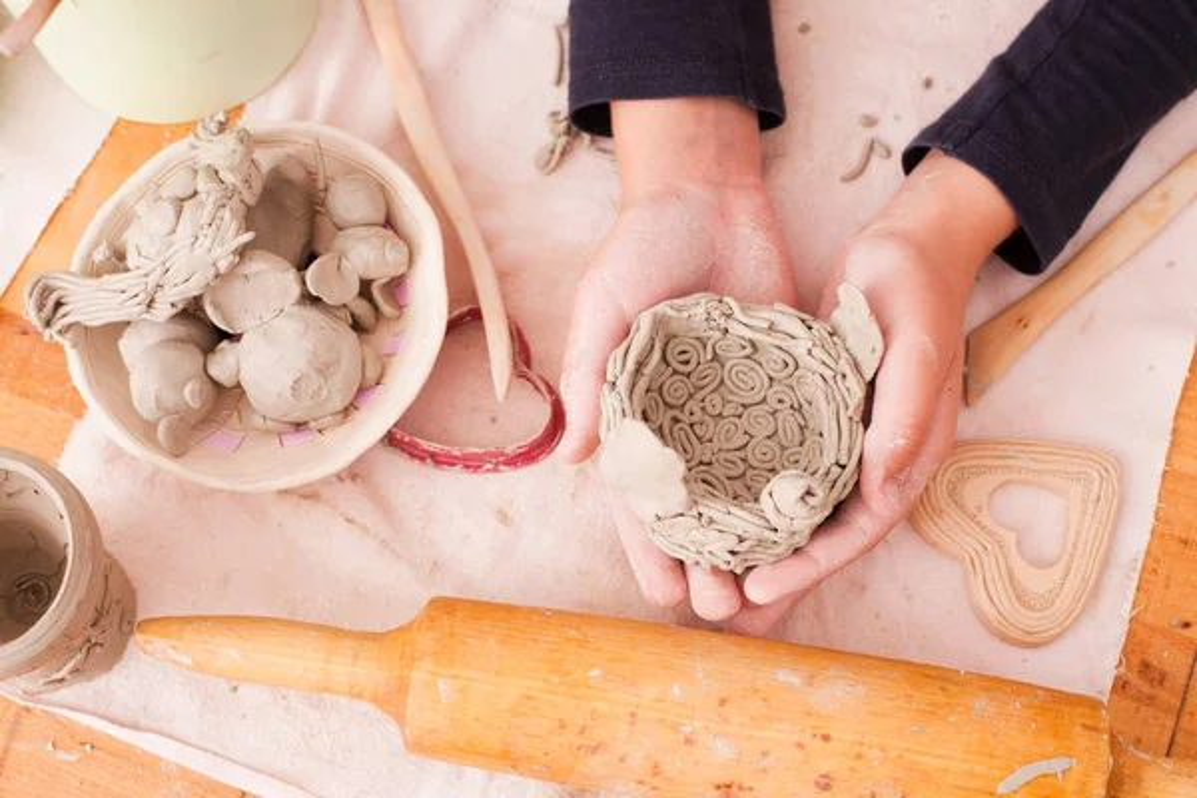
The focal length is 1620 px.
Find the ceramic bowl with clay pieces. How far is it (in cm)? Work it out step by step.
Position in the image: (392, 338)
Endpoints: (128, 449), (427, 206)
Apparent size = √((427 - 128)² + (449 - 206)²) = 385 px
Physical size ≈ 13.5 cm
Distance from the camera = focal length · physical size / apparent size = 1620 · 13.5 / 385 = 56.8 cm
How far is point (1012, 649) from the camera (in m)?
0.568
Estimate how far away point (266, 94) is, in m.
0.631
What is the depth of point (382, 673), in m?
0.518
